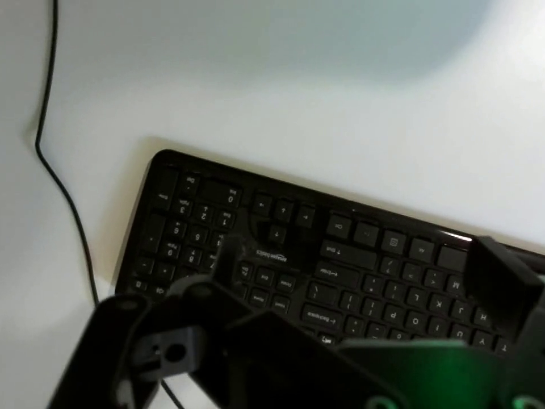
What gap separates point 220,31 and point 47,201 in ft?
0.720

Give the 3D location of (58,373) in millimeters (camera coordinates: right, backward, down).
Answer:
(-204, -398, 162)

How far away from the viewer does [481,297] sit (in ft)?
0.483

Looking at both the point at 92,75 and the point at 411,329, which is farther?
the point at 92,75

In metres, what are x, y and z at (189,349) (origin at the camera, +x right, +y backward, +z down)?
(-0.023, -0.115, 0.040)

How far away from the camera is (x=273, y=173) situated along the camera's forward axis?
0.366m

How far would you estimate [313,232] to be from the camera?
35.2 cm

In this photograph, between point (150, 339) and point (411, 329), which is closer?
point (150, 339)

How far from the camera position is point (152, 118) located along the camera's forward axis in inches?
14.56

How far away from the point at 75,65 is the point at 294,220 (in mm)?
238

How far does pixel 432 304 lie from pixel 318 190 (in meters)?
0.135

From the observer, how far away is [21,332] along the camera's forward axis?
1.303ft

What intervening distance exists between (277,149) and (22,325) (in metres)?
0.294

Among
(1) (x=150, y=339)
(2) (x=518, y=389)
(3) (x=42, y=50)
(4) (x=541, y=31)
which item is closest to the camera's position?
(2) (x=518, y=389)

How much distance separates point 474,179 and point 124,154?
30.6 centimetres

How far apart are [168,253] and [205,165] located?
8.2 centimetres

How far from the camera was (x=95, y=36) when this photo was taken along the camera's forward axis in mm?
368

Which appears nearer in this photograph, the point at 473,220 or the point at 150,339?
the point at 150,339

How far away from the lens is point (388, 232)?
0.347 metres

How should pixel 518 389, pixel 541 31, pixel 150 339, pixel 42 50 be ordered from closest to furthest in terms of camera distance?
pixel 518 389 < pixel 150 339 < pixel 541 31 < pixel 42 50

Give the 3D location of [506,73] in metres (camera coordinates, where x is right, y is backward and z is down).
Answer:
(0.194, -0.345, -0.108)

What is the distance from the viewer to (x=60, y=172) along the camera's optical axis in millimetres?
379

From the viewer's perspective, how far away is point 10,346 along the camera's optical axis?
1.310 ft
